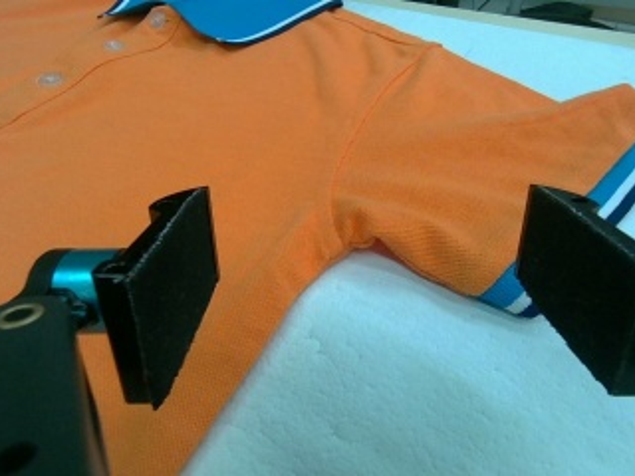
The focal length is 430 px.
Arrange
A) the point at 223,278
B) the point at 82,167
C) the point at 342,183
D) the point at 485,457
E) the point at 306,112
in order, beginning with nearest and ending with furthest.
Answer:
the point at 485,457 < the point at 223,278 < the point at 342,183 < the point at 82,167 < the point at 306,112

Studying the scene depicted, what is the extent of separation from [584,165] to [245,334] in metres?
0.154

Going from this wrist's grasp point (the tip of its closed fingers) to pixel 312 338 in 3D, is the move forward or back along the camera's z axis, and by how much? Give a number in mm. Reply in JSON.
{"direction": "forward", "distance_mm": 27}

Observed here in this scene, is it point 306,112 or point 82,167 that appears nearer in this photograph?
point 82,167

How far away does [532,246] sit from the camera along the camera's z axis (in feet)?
0.324

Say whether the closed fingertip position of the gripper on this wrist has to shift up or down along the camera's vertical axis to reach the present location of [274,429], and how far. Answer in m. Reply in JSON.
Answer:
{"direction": "down", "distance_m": 0.047}

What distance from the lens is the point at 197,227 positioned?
0.098 meters

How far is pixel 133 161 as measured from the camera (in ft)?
0.671

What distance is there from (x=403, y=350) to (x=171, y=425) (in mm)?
71

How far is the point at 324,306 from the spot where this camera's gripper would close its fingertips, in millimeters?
41

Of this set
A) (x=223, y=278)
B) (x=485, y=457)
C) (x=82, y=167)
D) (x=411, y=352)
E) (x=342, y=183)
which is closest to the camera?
(x=485, y=457)

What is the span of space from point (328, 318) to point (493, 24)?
0.899ft

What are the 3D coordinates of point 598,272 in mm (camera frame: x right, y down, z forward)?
(52, 6, 77)

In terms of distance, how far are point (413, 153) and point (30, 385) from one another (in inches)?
6.74

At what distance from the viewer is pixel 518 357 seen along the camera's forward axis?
12.9 centimetres

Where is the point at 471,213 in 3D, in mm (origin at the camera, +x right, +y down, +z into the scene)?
(58, -9, 162)

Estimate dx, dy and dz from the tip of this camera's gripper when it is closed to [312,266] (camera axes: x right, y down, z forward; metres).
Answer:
(-0.015, 0.004, 0.045)

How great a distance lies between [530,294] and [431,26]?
0.888 ft

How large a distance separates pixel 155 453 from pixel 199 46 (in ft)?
0.852

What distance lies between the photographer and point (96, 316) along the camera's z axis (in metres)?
0.076

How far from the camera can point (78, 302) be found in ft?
0.255

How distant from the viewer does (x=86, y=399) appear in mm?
53

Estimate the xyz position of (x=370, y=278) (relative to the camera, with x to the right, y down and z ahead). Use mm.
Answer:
(19, 15, 154)

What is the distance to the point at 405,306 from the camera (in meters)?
0.145

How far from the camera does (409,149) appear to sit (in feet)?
0.648

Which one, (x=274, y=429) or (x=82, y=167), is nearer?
(x=274, y=429)

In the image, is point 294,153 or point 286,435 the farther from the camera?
point 294,153
